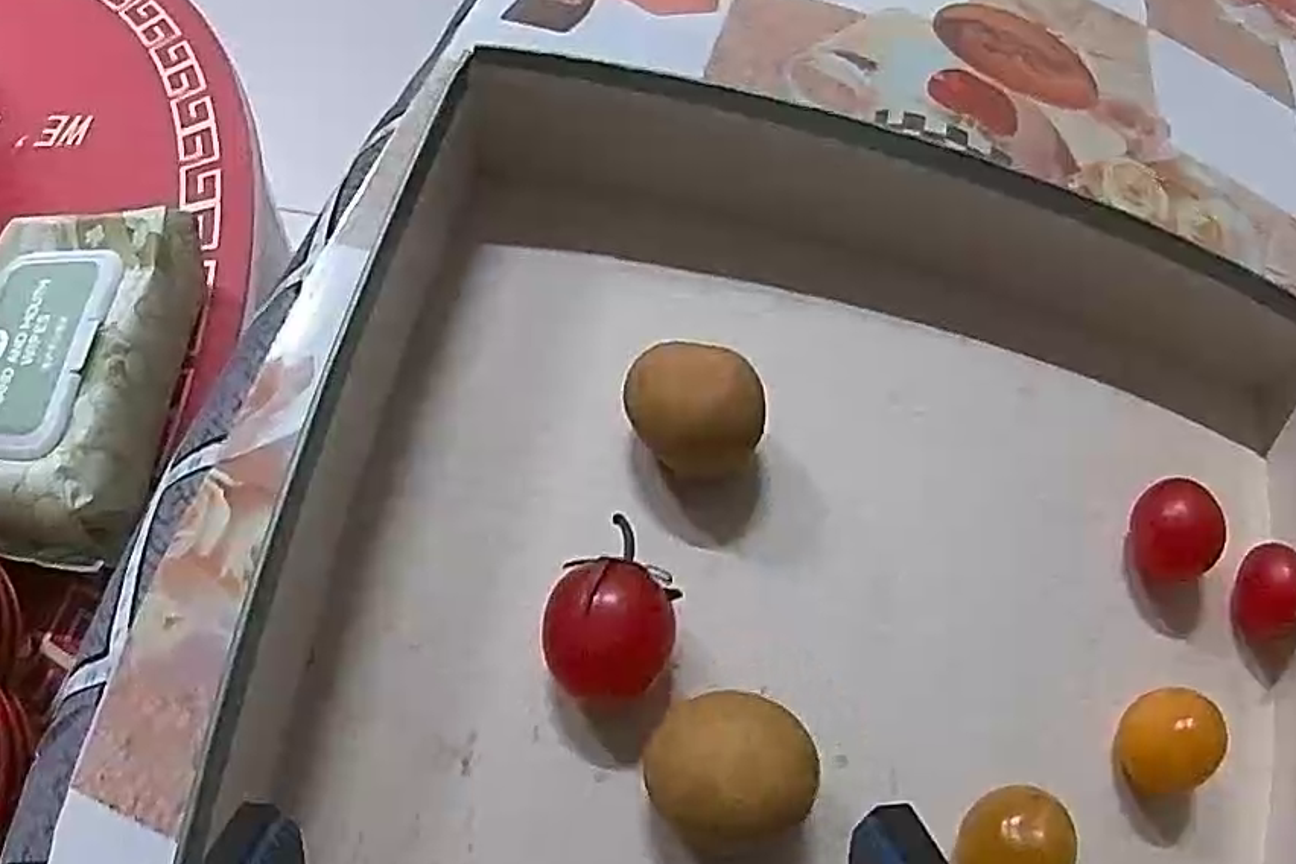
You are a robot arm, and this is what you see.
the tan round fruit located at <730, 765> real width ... 27 millimeters
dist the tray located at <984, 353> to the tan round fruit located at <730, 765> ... 113 millimeters
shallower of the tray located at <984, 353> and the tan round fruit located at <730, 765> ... the tan round fruit
